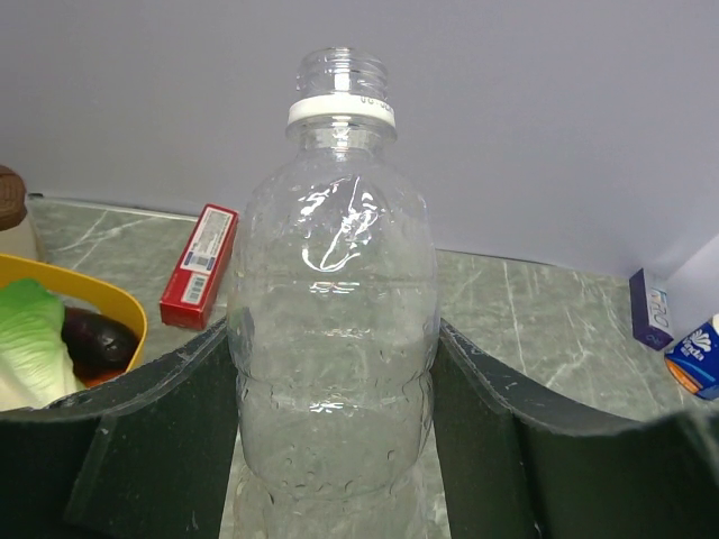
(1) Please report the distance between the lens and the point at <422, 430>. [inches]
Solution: That's 4.6 in.
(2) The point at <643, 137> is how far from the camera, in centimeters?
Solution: Its depth is about 66.6 cm.
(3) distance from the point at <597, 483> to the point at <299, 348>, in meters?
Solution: Estimated: 0.067 m.
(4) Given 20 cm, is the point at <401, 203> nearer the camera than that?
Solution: Yes.
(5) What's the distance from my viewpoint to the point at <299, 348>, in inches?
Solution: It's roughly 4.0 in from the lens.
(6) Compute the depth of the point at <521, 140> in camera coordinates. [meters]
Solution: Looks like 0.648 m.
